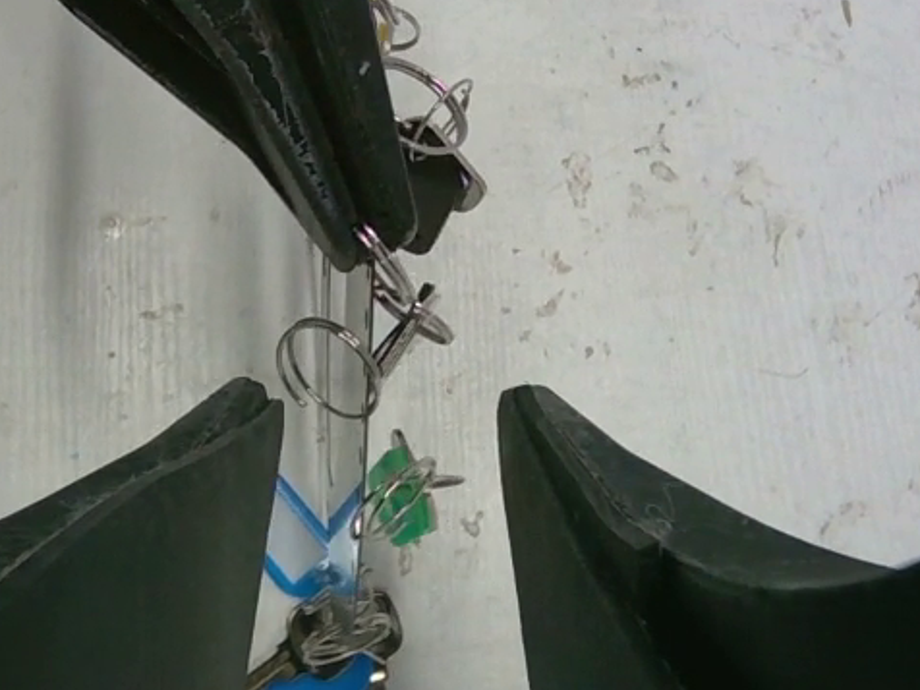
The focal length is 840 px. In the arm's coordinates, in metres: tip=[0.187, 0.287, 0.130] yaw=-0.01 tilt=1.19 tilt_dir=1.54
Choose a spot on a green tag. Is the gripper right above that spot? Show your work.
Green tag: at (404, 517)
Where the gripper would land: (366, 483)
Error right in the image ≈ 0.013 m
Error up in the image ≈ -0.011 m
Image right, in the arm's axes = (cos(yaw), sin(yaw)) = (cos(-0.01), sin(-0.01)) = (1.000, -0.010)
Image up, in the arm's axes = (-sin(yaw), cos(yaw)) = (0.010, 1.000)
Move = error right × image right + error up × image up = 0.013 × (1.000, -0.010) + (-0.011) × (0.010, 1.000) = (0.013, -0.011) m
Target = tip + move = (0.187, 0.287) + (0.013, -0.011) = (0.200, 0.276) m
Distance to move = √(0.013² + (-0.011)²) = 0.017 m
Lined up (within 0.02 m)? 0.017 < 0.02, so yes
